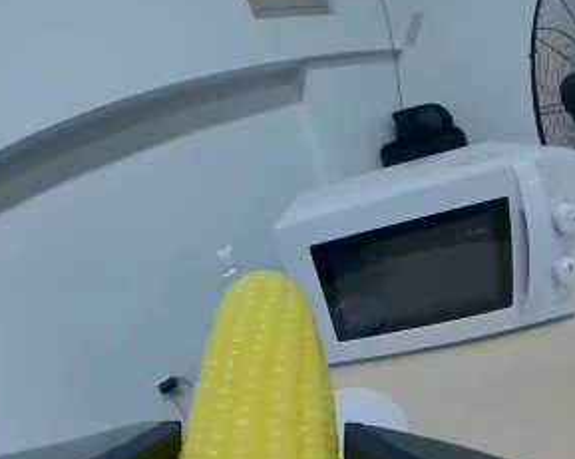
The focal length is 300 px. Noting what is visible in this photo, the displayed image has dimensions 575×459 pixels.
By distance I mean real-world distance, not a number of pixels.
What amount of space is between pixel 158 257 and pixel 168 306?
210 millimetres

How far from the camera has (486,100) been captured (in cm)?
133.3

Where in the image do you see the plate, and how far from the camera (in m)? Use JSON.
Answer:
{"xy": [373, 412], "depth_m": 0.338}

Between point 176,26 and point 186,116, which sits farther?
point 186,116

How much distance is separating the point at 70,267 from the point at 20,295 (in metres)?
0.225

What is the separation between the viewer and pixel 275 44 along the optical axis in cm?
118.2

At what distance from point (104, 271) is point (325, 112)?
116.2 centimetres

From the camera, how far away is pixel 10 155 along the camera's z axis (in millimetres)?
813

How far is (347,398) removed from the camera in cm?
36.9

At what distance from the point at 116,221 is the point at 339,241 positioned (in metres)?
0.960

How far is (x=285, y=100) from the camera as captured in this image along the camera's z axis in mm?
1384

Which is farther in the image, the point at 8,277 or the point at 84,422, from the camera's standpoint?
the point at 84,422

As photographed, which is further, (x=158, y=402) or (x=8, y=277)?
(x=158, y=402)

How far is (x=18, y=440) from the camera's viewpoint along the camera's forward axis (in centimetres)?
78.3

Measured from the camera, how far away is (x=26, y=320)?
861 millimetres

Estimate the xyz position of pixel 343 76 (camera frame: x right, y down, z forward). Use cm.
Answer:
(27.0, -74.1, 141.0)

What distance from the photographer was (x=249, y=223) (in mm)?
1308

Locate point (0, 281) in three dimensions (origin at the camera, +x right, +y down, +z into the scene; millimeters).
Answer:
(-1048, 147, 821)
